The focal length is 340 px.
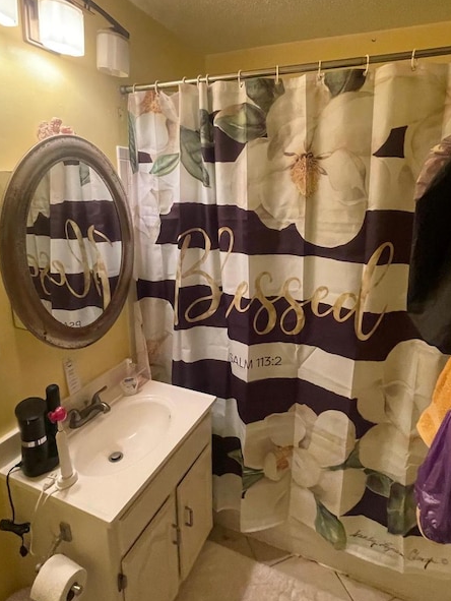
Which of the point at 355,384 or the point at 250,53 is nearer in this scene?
the point at 355,384

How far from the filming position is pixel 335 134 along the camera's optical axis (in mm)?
1062

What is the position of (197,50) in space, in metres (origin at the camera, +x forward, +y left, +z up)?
(1.69, 0.15, 1.35)

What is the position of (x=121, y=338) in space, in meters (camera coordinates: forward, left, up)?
(1.56, 0.45, -0.15)

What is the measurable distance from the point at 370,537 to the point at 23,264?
164 cm

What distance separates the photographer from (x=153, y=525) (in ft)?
4.01

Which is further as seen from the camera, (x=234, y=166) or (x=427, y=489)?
(x=234, y=166)

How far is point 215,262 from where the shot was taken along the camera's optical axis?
4.57 ft

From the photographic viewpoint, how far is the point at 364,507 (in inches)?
55.6

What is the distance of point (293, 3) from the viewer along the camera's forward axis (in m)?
1.23

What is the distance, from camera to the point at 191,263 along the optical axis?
1.41m

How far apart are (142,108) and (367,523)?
192 cm

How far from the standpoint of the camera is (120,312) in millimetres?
1470

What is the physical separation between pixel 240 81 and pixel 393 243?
2.60 feet

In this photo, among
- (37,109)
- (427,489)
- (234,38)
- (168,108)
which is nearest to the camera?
(427,489)

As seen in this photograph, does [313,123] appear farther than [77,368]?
No

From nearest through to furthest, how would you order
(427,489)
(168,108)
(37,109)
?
(427,489)
(37,109)
(168,108)

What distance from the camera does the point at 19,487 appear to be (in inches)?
45.6

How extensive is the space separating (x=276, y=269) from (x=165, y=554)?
1087mm

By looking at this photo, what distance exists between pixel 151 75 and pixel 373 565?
234 centimetres

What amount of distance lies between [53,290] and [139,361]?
1.83 ft

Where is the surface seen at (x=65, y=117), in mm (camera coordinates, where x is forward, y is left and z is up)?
(1163, 555, 646)

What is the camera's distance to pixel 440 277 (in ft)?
1.70
